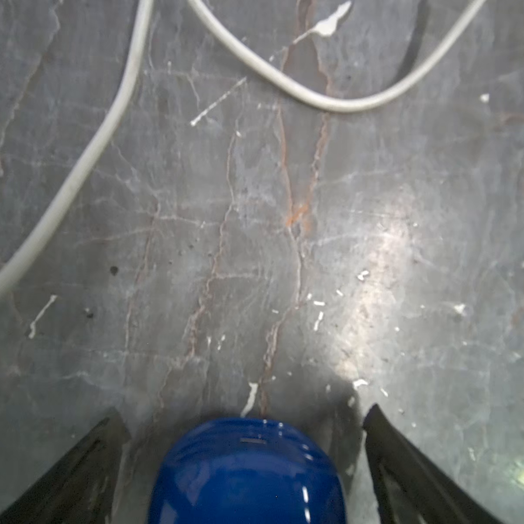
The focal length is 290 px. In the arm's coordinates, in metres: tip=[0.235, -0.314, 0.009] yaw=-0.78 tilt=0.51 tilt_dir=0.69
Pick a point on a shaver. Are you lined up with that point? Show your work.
Shaver: pixel (246, 472)
Where the gripper would land: (241, 430)
Gap right in the image ~ 0.000 m
Gap up in the image ~ -0.001 m
Image right, in the arm's axes = (cos(yaw), sin(yaw)) = (cos(-0.78), sin(-0.78)) = (0.711, -0.703)
Image up, in the arm's axes = (-sin(yaw), cos(yaw)) = (0.703, 0.711)
Move = gap right * image right + gap up * image up = 0.000 * (0.711, -0.703) + (-0.001) * (0.703, 0.711) = (-0.001, -0.001) m
Target = tip + move = (0.235, -0.314) + (-0.001, -0.001) = (0.234, -0.315) m
Length of the move = sqrt((-0.001)**2 + (-0.001)**2) = 0.001 m
Lined up (within 0.02 m)? 0.001 < 0.02, so yes
